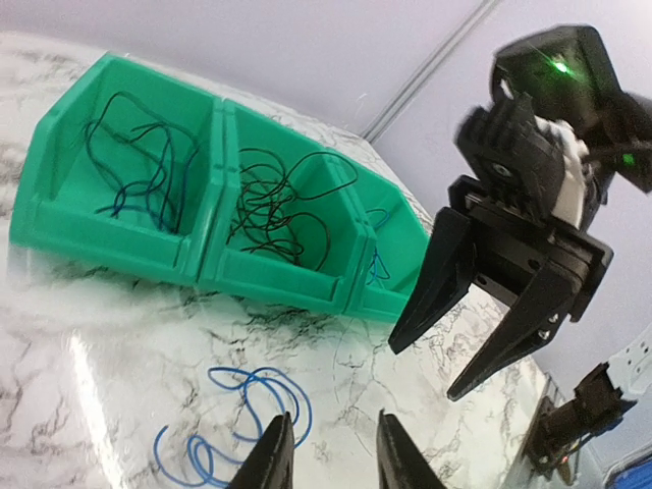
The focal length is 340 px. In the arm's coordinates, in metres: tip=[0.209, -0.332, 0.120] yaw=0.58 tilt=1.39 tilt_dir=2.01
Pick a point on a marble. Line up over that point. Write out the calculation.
Marble: pixel (107, 356)
Spot straight below the gripper: (209, 482)
Error right in the picture ~ -0.074 m
Error up in the picture ~ 0.049 m
Picture right, in the arm's axes = (cos(yaw), sin(yaw)) = (cos(0.58), sin(0.58)) = (0.836, 0.548)
Picture up, in the arm's axes = (-sin(yaw), cos(yaw)) = (-0.548, 0.836)
Move = error right * picture right + error up * picture up = -0.074 * (0.836, 0.548) + 0.049 * (-0.548, 0.836) = (-0.089, 0.000) m
Target = tip + move = (0.209, -0.332) + (-0.089, 0.000) = (0.120, -0.332) m
Distance to move = sqrt((-0.089)**2 + 0.000**2) = 0.089 m
Lined up to begin with (within 0.02 m)? 0.089 >= 0.02, so no
